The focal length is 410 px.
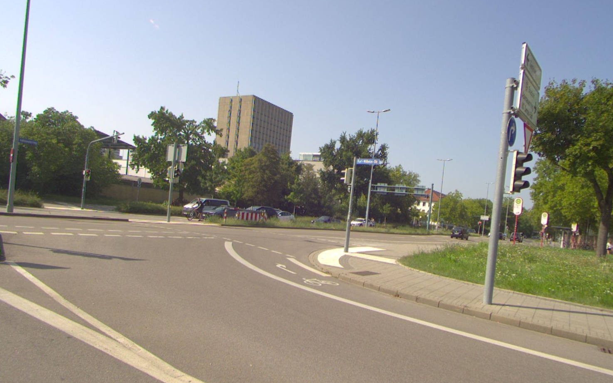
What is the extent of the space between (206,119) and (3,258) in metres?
46.7

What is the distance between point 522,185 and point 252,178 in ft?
194

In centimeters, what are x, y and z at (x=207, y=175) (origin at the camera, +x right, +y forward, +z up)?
(-1032, 4308, 157)

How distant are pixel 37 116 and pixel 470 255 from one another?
38.2 meters

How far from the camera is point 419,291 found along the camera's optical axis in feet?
30.5

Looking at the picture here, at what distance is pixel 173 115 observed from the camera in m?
50.8

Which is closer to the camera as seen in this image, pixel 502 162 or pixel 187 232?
pixel 502 162

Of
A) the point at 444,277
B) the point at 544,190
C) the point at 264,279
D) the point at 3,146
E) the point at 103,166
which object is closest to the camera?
the point at 264,279

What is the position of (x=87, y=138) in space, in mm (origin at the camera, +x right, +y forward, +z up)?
(-19166, 36415, 4458)

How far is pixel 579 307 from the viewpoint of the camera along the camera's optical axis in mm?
9190

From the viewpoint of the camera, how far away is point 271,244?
51.1 feet

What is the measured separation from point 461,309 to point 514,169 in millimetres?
2979

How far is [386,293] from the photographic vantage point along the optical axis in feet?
30.5

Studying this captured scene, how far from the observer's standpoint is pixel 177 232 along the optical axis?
17340mm

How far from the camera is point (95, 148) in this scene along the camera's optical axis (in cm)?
3733

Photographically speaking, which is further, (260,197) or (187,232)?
(260,197)

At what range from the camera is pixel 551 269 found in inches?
540

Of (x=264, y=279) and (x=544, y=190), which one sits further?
(x=544, y=190)

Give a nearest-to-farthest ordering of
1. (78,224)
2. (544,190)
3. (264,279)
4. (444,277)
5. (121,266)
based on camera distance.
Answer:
(121,266) < (264,279) < (444,277) < (78,224) < (544,190)

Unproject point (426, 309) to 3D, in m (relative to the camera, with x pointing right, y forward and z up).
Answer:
(2.36, 7.93, -2.22)

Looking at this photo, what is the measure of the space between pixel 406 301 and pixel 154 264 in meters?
5.56

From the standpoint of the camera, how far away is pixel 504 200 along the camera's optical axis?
872 cm

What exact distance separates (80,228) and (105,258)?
6.57m
